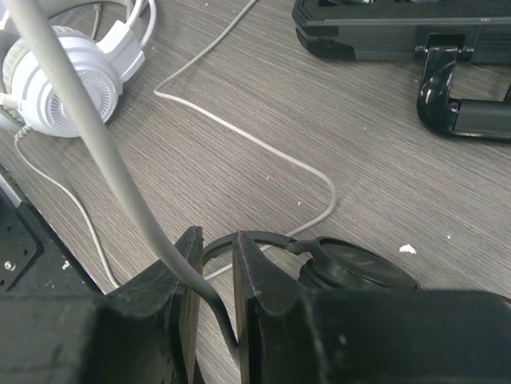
How far do the fingertips need to slide left or right to match up with the ear cushion at pixel (x=9, y=66)?
a. 0.179 m left b. 0.179 m right
a.
how much further forward from the fingertips to the ear cushion at pixel (x=9, y=66)
a. 0.320 m b. 0.115 m c. 0.192 m d. 0.069 m
c.
